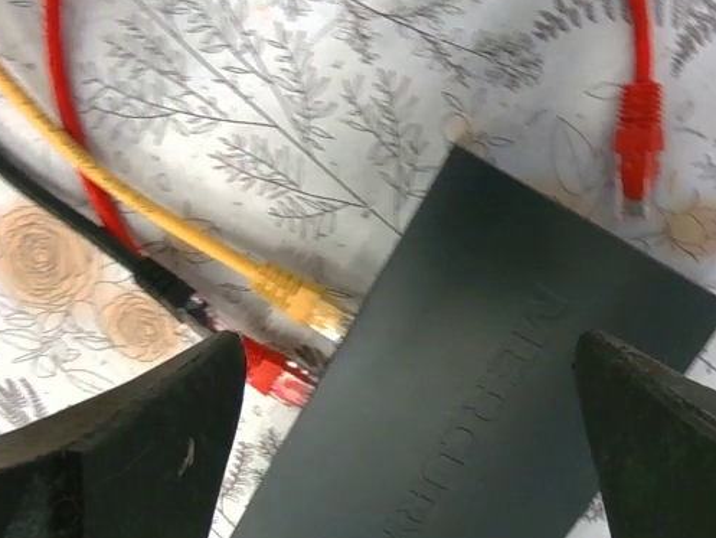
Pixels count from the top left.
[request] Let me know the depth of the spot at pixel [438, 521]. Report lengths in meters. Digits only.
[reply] 0.209
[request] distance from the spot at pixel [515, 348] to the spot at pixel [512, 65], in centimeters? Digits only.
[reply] 9.0
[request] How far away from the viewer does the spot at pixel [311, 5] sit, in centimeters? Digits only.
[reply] 20.0
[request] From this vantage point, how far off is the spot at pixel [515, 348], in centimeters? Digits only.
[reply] 19.1
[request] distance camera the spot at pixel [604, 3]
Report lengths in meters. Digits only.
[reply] 0.187
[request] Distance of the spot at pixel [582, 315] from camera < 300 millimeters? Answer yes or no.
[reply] yes
